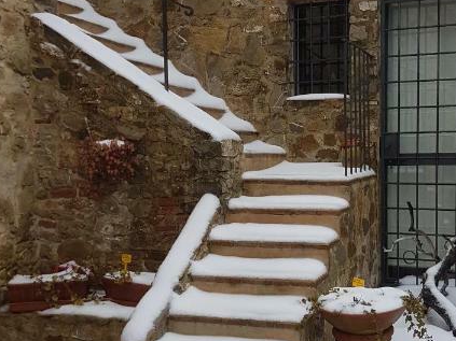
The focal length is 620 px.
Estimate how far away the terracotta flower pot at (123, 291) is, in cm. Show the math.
Endpoints: (102, 284), (149, 287)
True span ≈ 34.5 cm
Span in the image = √((149 - 102)² + (287 - 284)²) = 47 px
Depth = focal length · true span / span in the image = 620 · 34.5 / 47 = 455.1 cm
